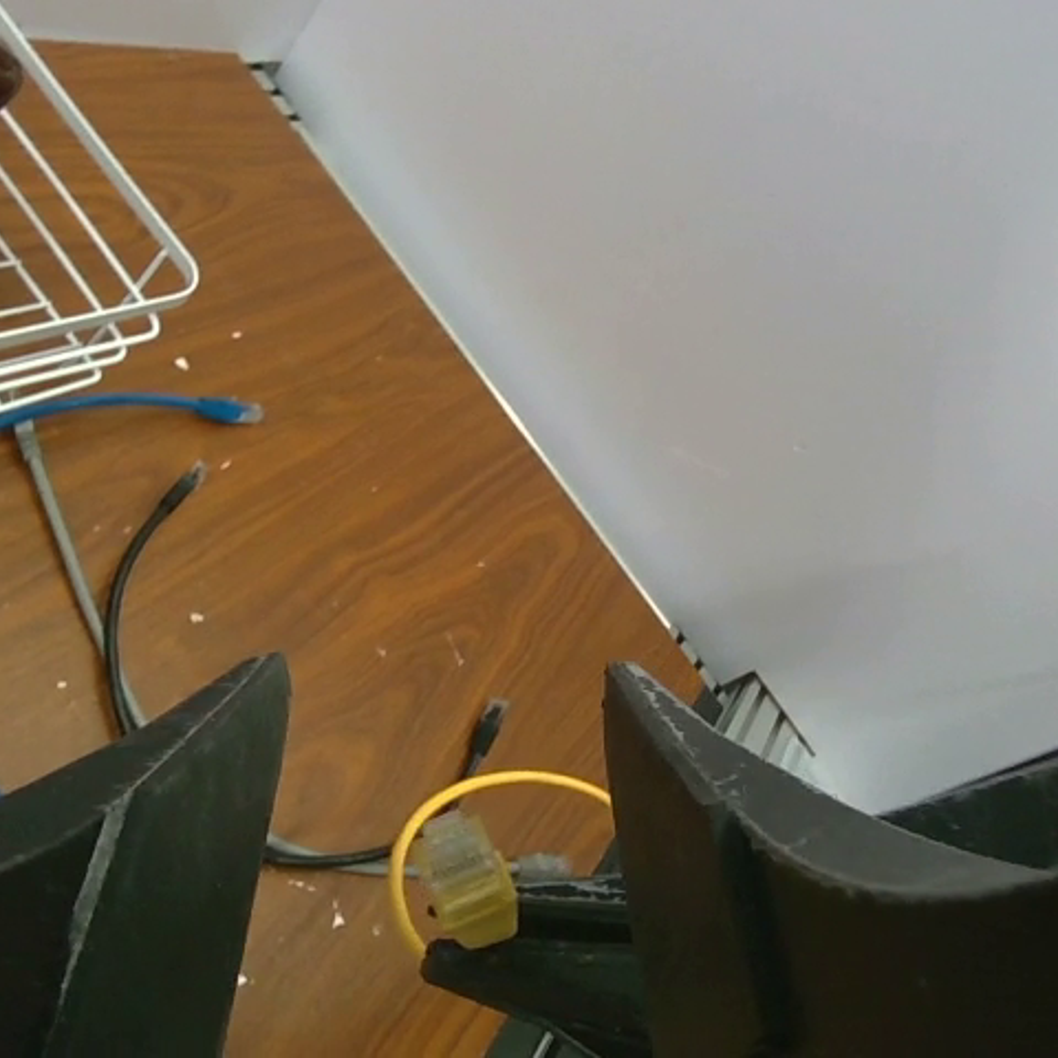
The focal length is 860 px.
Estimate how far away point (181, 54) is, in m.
0.705
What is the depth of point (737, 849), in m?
0.072
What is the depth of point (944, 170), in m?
0.585
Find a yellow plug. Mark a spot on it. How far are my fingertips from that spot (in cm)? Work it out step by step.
Where the fingertips would meet: pixel (442, 678), depth: about 14.8 cm
Yellow plug: pixel (463, 871), depth: about 14.4 cm
Ahead = object depth - fingertip depth = 14.4 - 14.8 = -0.4 cm
Right of the fingertips: about 0.4 cm
Down from the fingertips: about 3.2 cm
Straight-line distance = sqrt(ahead^2 + right^2 + down^2) = sqrt((-0.4)^2 + 0.4^2 + 3.2^2) = 3.2 cm
